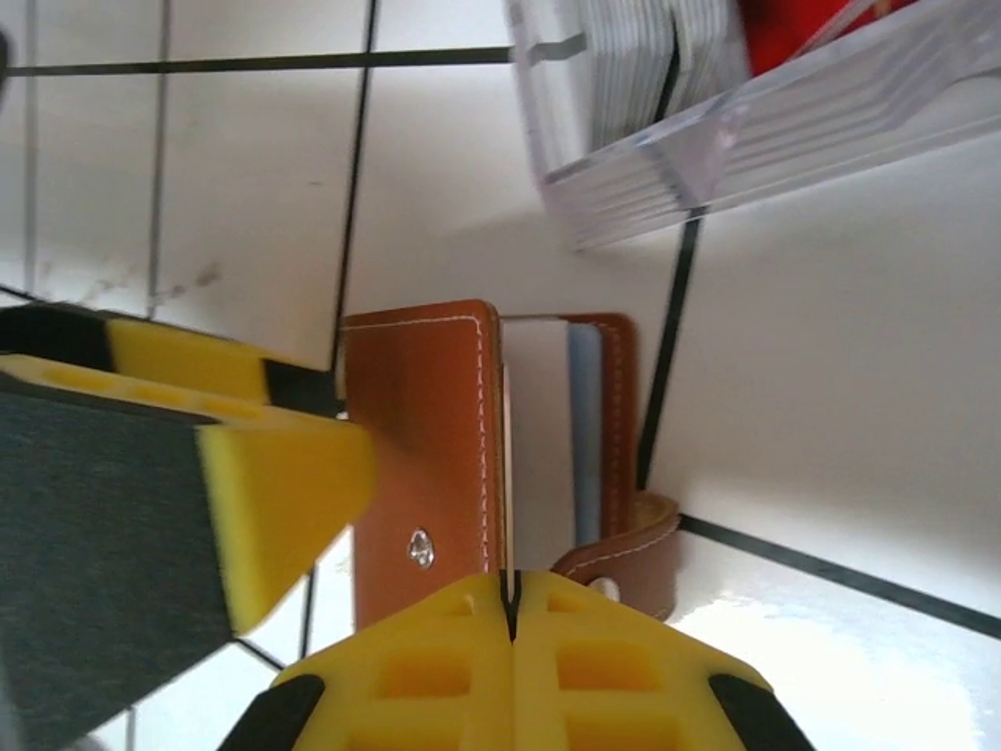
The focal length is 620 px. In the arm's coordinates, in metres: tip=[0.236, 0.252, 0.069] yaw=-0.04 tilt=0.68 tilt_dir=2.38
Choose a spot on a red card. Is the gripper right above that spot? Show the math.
Red card: pixel (790, 28)
Where the gripper would land: (632, 527)
Offset right in the picture ~ 0.038 m
Offset up in the picture ~ 0.080 m
Picture right, in the arm's axes = (cos(yaw), sin(yaw)) = (cos(-0.04), sin(-0.04)) = (0.999, -0.040)
Picture up, in the arm's axes = (-sin(yaw), cos(yaw)) = (0.040, 0.999)
Move = offset right * picture right + offset up * picture up = 0.038 * (0.999, -0.040) + 0.080 * (0.040, 0.999) = (0.041, 0.078) m
Goal = tip + move = (0.236, 0.252) + (0.041, 0.078) = (0.277, 0.330) m
Distance to move = sqrt(0.041**2 + 0.078**2) = 0.088 m
Lined up (within 0.02 m)? 0.088 >= 0.02, so no
